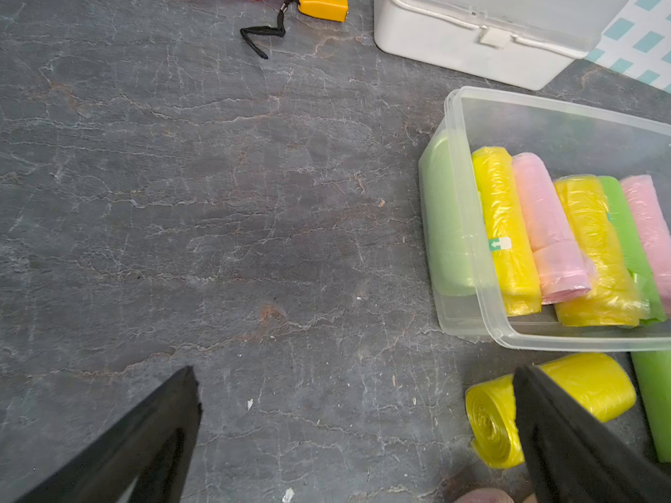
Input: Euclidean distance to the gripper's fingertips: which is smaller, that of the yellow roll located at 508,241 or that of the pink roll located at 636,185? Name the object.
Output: The yellow roll
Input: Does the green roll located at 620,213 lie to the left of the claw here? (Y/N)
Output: N
